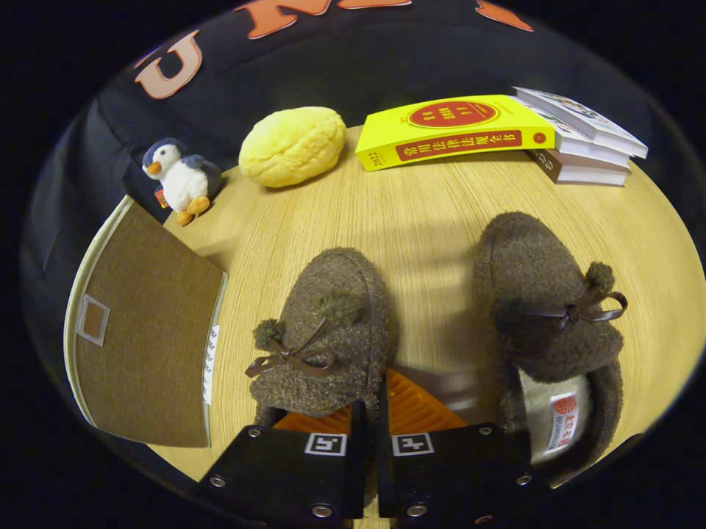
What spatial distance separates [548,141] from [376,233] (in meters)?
0.26

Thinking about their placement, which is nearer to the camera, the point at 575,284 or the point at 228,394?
the point at 575,284

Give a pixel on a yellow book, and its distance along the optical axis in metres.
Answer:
[453,131], 0.227 metres

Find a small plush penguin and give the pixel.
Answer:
[179, 178]

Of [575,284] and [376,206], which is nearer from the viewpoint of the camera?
[575,284]

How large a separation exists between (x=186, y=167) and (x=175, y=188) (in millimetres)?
53

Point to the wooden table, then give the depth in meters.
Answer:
(409, 213), 0.241 meters

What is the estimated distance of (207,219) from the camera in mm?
407

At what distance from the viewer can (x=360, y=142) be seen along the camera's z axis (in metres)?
0.29

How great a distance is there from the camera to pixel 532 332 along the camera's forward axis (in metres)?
0.09

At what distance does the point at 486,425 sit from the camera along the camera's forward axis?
5.9 cm

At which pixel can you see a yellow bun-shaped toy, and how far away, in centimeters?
(292,145), 27.3 centimeters

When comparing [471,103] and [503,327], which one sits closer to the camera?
[503,327]

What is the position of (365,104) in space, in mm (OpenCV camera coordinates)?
(19, -406, 421)

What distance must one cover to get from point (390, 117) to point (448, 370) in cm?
39.7

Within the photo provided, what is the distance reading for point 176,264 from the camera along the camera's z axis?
202mm

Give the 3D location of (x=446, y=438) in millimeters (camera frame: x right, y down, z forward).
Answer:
(30, 68, 56)

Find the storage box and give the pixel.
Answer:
(148, 330)

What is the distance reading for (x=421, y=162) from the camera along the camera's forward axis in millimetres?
286

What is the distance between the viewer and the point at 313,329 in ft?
0.42

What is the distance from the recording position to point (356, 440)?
0.07 meters

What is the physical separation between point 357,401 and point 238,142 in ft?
2.44
